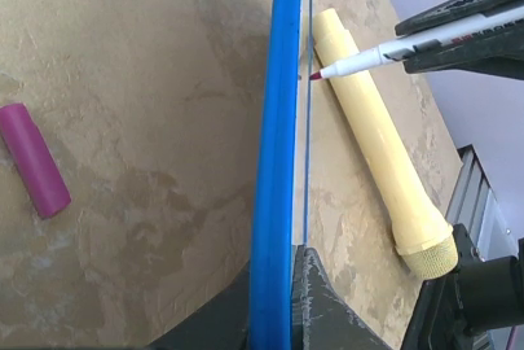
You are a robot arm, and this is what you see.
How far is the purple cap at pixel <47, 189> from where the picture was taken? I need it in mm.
approx. 180 millimetres
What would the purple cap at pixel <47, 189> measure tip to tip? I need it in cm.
approx. 4.1 centimetres
